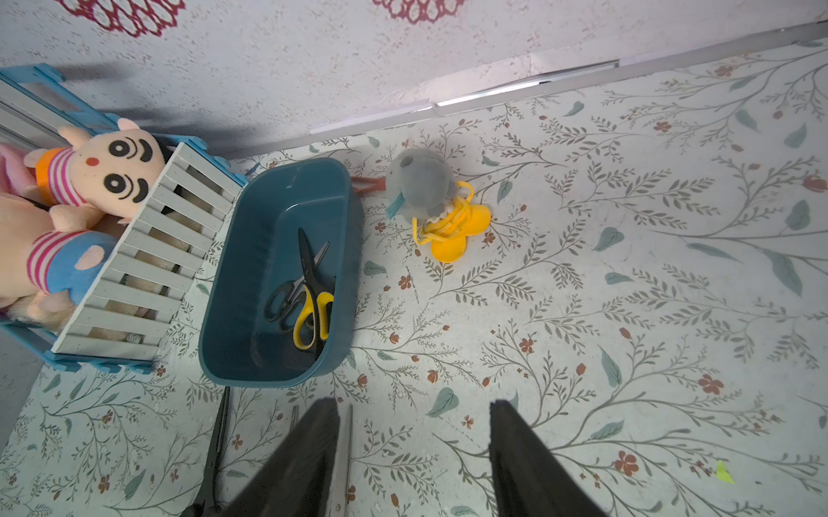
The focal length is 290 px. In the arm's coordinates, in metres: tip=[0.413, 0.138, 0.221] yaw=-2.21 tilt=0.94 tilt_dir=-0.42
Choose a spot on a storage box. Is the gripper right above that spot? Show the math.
Storage box: pixel (233, 268)
Spot straight below the gripper: (474, 408)
Offset right in the picture ≈ -0.275 m
Offset up in the picture ≈ 0.142 m
Picture right, in the arm's axes = (cos(yaw), sin(yaw)) = (cos(-2.21), sin(-2.21)) = (-0.597, -0.803)
Picture up, in the arm's axes = (-sin(yaw), cos(yaw)) = (0.803, -0.597)
Move = offset right × picture right + offset up × picture up = -0.275 × (-0.597, -0.803) + 0.142 × (0.803, -0.597) = (0.278, 0.136) m
Goal = tip + move = (0.413, 0.138) + (0.278, 0.136) = (0.691, 0.274) m
Length of the move = √(0.278² + 0.136²) = 0.309 m
Lined up (within 0.02 m)? 0.309 ≥ 0.02, so no
